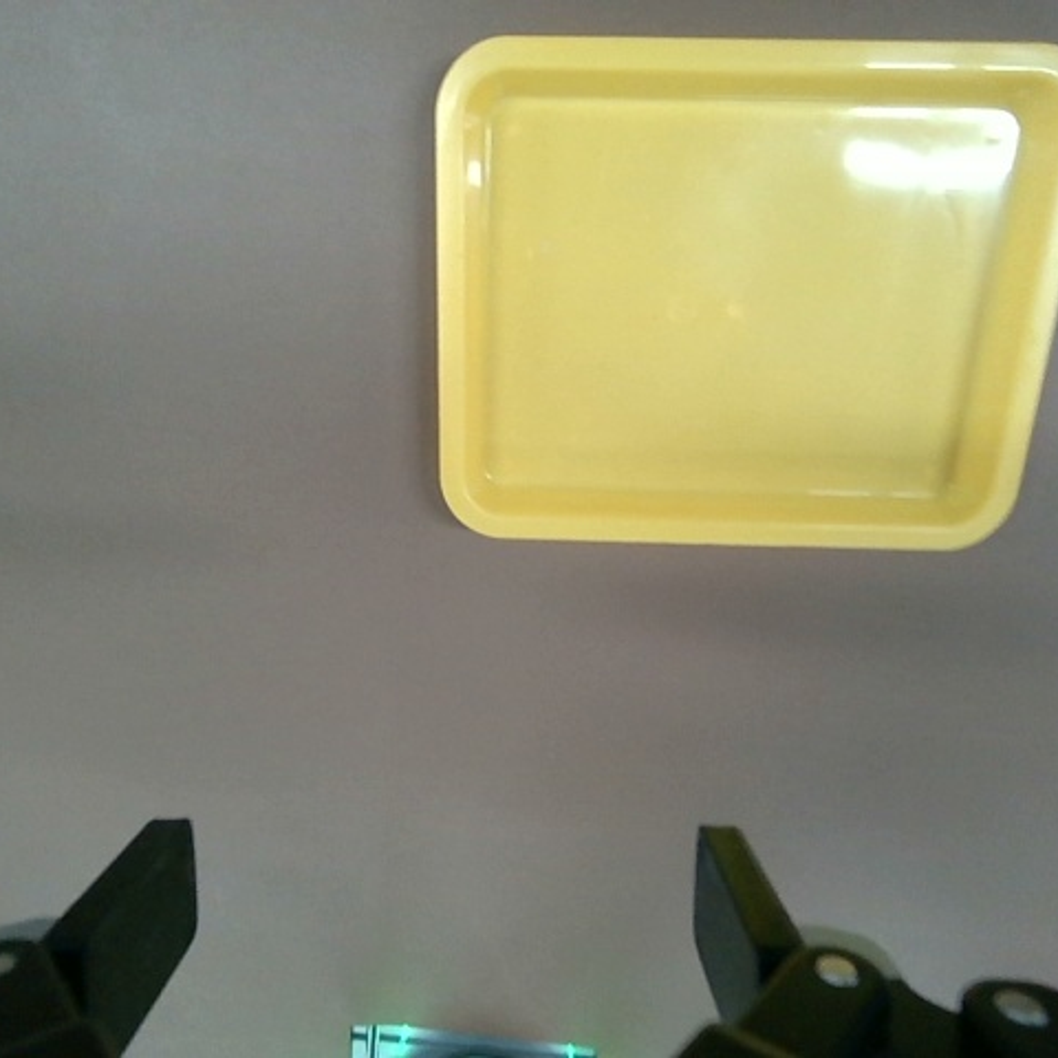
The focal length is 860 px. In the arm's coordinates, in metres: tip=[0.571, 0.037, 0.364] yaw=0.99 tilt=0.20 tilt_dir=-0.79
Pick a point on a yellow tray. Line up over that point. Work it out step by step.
Yellow tray: pixel (752, 274)
Spot straight below the gripper: (511, 446)
Gap right in the image: about 0.136 m
Gap up in the image: about 0.099 m
Image right, in the arm's axes = (cos(yaw), sin(yaw)) = (cos(0.99), sin(0.99)) = (0.549, 0.836)
Image up, in the arm's axes = (-sin(yaw), cos(yaw)) = (-0.836, 0.549)
Move = gap right * image right + gap up * image up = 0.136 * (0.549, 0.836) + 0.099 * (-0.836, 0.549) = (-0.008, 0.168) m
Target = tip + move = (0.571, 0.037) + (-0.008, 0.168) = (0.563, 0.205) m
Distance to move = sqrt((-0.008)^2 + 0.168^2) = 0.168 m
Lined up to begin with (within 0.02 m)? 0.168 >= 0.02, so no
